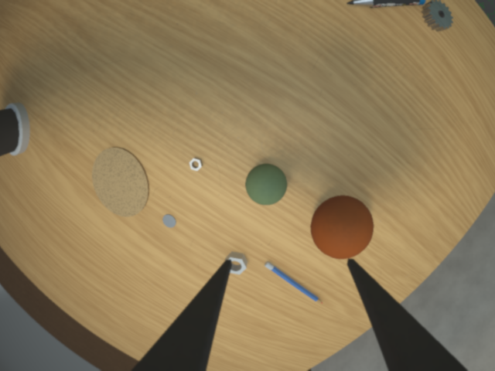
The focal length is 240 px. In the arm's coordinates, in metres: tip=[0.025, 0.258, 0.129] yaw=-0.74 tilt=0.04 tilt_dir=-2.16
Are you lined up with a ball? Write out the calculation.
Ball: at (266, 184)
Going straight down, the gripper lands at: (283, 191)
Gap right in the image ≈ -0.018 m
Gap up in the image ≈ 0.023 m
Image right, in the arm's axes = (cos(yaw), sin(yaw)) = (cos(-0.74), sin(-0.74)) = (0.738, -0.674)
Image up, in the arm's axes = (-sin(yaw), cos(yaw)) = (0.674, 0.738)
Move = gap right · image right + gap up · image up = -0.018 · (0.738, -0.674) + 0.023 · (0.674, 0.738) = (0.002, 0.029) m
Goal = tip + move = (0.025, 0.258) + (0.002, 0.029) = (0.027, 0.287) m
Distance to move = √(0.002² + 0.029²) = 0.029 m
Lined up (within 0.02 m)? 0.029 ≥ 0.02, so no
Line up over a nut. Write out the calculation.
Nut: at (239, 258)
Going straight down, the gripper lands at: (283, 191)
Gap right in the image ≈ -0.053 m
Gap up in the image ≈ -0.084 m
Image right, in the arm's axes = (cos(yaw), sin(yaw)) = (cos(-0.74), sin(-0.74)) = (0.738, -0.674)
Image up, in the arm's axes = (-sin(yaw), cos(yaw)) = (0.674, 0.738)
Move = gap right · image right + gap up · image up = -0.053 · (0.738, -0.674) + (-0.084) · (0.674, 0.738) = (-0.096, -0.026) m
Goal = tip + move = (0.025, 0.258) + (-0.096, -0.026) = (-0.071, 0.232) m
Distance to move = √((-0.096)² + (-0.026)²) = 0.099 m
Already lined up (within 0.02 m)? 0.099 ≥ 0.02, so no
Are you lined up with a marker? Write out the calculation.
Marker: at (386, 3)
Going straight down, the gripper lands at: (283, 191)
Gap right in the image ≈ 0.110 m
Gap up in the image ≈ 0.219 m
Image right, in the arm's axes = (cos(yaw), sin(yaw)) = (cos(-0.74), sin(-0.74)) = (0.738, -0.674)
Image up, in the arm's axes = (-sin(yaw), cos(yaw)) = (0.674, 0.738)
Move = gap right · image right + gap up · image up = 0.110 · (0.738, -0.674) + 0.219 · (0.674, 0.738) = (0.229, 0.087) m
Goal = tip + move = (0.025, 0.258) + (0.229, 0.087) = (0.254, 0.345) m
Distance to move = √(0.229² + 0.087²) = 0.245 m
Lined up (within 0.02 m)? 0.245 ≥ 0.02, so no
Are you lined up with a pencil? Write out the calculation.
Pencil: at (291, 281)
Going straight down, the gripper lands at: (283, 191)
Gap right in the image ≈ 0.014 m
Gap up in the image ≈ -0.128 m
Image right, in the arm's axes = (cos(yaw), sin(yaw)) = (cos(-0.74), sin(-0.74)) = (0.738, -0.674)
Image up, in the arm's axes = (-sin(yaw), cos(yaw)) = (0.674, 0.738)
Move = gap right · image right + gap up · image up = 0.014 · (0.738, -0.674) + (-0.128) · (0.674, 0.738) = (-0.076, -0.104) m
Goal = tip + move = (0.025, 0.258) + (-0.076, -0.104) = (-0.051, 0.154) m
Distance to move = √((-0.076)² + (-0.104)²) = 0.129 m
Lined up (within 0.02 m)? 0.129 ≥ 0.02, so no
